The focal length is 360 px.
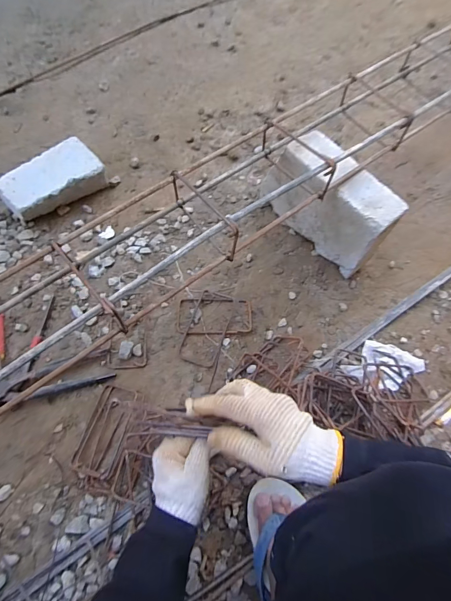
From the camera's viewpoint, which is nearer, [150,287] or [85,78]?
[150,287]

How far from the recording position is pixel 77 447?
0.616 metres

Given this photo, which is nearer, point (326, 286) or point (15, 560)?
point (15, 560)

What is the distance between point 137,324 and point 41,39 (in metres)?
0.948

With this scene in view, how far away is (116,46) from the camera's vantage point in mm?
1030

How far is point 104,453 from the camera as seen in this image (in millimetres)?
611

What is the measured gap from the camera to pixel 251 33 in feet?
3.563

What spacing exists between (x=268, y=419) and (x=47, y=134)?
2.955ft

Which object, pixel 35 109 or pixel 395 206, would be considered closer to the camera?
pixel 395 206

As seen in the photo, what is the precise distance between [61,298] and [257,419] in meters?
0.518

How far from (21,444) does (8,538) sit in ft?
0.454

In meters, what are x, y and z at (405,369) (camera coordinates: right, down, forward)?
(0.348, 0.133, 0.688)

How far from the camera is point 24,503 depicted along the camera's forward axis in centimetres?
58.7

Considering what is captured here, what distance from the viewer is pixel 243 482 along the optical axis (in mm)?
596

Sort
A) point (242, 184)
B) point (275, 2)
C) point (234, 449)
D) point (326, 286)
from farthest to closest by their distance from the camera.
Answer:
point (275, 2)
point (242, 184)
point (326, 286)
point (234, 449)

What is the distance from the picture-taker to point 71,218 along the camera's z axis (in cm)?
80.8

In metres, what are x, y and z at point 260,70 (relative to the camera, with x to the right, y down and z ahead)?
(0.102, -0.667, 1.027)

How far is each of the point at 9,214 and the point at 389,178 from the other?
0.906 m

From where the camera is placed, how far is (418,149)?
0.930 meters

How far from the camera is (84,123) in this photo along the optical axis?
915mm

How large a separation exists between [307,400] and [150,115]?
0.820 m

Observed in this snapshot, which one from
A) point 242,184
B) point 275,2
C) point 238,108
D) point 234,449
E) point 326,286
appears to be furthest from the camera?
point 275,2

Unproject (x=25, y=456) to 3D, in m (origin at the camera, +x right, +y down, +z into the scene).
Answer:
(-0.344, 0.268, 0.611)
